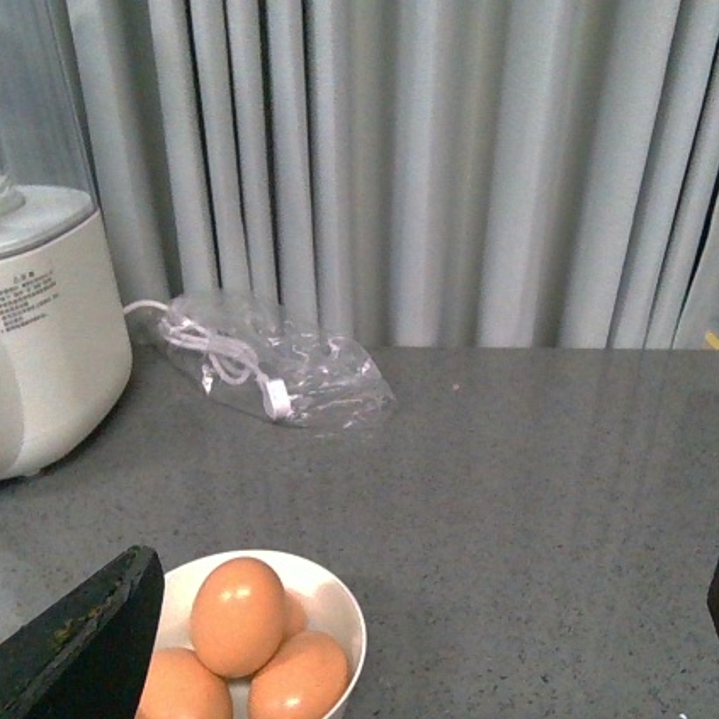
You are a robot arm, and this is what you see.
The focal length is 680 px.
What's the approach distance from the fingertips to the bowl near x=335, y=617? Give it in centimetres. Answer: Approximately 16.8 cm.
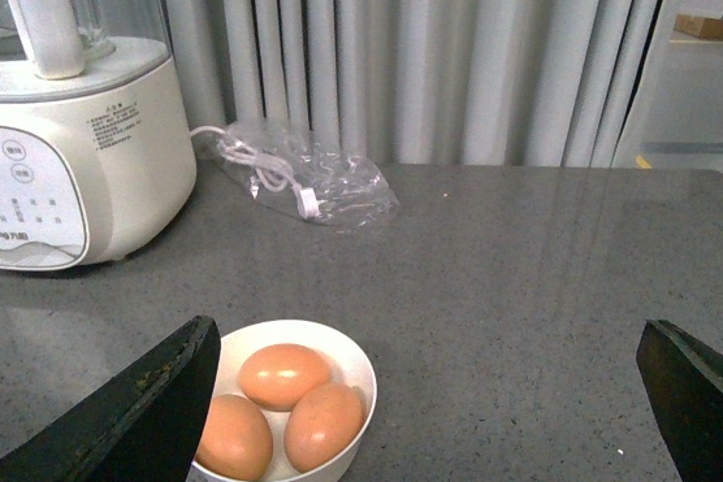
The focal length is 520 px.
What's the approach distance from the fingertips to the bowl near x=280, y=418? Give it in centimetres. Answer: Approximately 14.1 cm.
